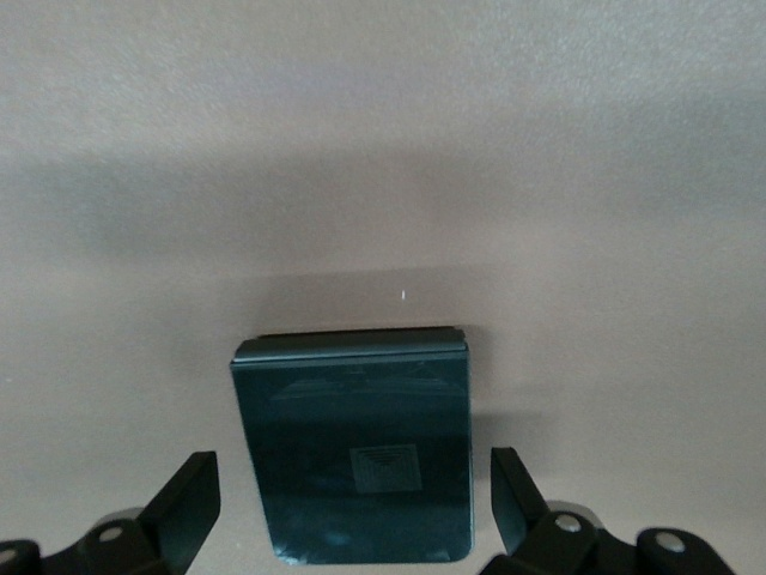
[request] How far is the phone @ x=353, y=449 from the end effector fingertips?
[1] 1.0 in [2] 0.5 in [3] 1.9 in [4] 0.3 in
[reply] 1
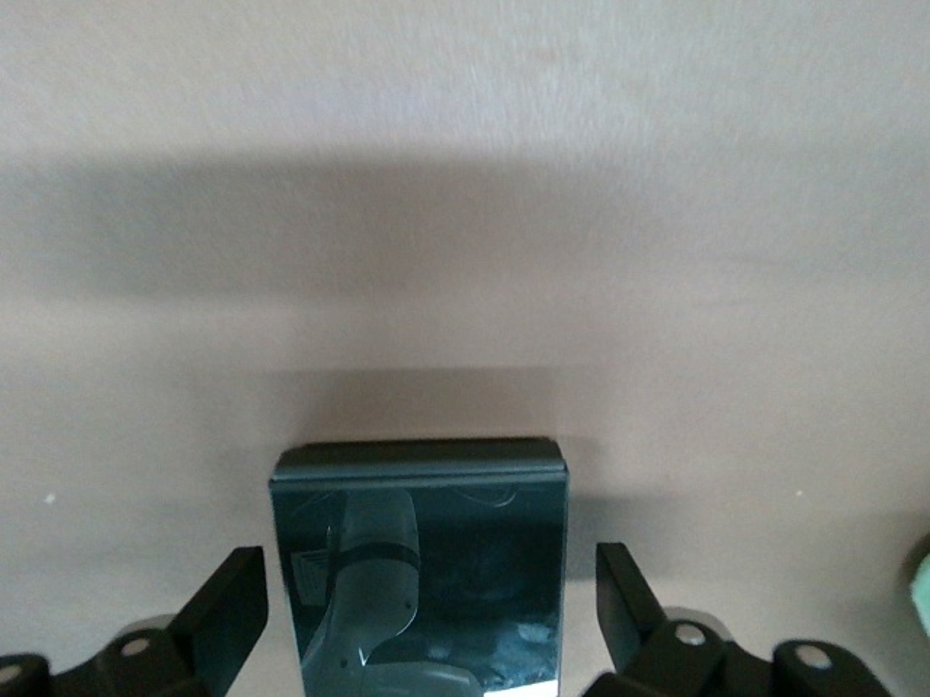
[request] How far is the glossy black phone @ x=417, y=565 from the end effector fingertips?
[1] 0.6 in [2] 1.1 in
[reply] 2
